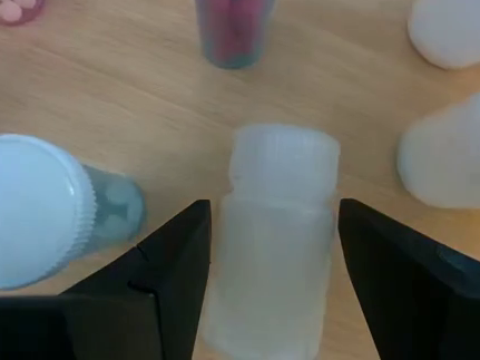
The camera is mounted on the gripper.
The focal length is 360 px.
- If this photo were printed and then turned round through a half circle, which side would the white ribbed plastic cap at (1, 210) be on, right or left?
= right
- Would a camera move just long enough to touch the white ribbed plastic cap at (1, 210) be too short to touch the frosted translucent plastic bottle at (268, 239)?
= yes
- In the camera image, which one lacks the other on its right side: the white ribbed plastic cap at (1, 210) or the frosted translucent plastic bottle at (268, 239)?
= the frosted translucent plastic bottle
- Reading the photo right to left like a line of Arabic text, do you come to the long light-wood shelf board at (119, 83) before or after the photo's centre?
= after
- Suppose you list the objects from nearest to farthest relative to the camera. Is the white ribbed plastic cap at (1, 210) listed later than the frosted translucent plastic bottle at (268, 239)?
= no
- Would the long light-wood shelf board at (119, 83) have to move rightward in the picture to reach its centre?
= yes
